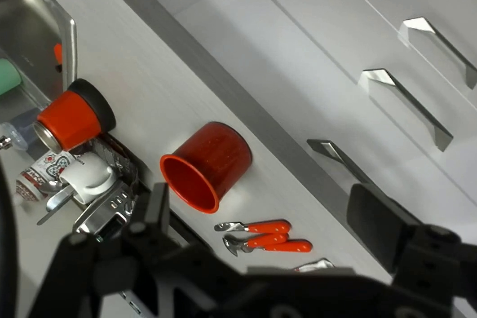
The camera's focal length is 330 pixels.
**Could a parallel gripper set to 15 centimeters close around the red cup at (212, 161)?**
Yes

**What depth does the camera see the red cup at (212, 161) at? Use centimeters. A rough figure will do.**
Approx. 38 centimeters

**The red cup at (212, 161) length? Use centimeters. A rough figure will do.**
Approx. 12 centimeters

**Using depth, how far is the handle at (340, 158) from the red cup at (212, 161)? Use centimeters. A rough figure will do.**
Approx. 18 centimeters

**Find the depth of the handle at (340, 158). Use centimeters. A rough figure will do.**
Approx. 44 centimeters

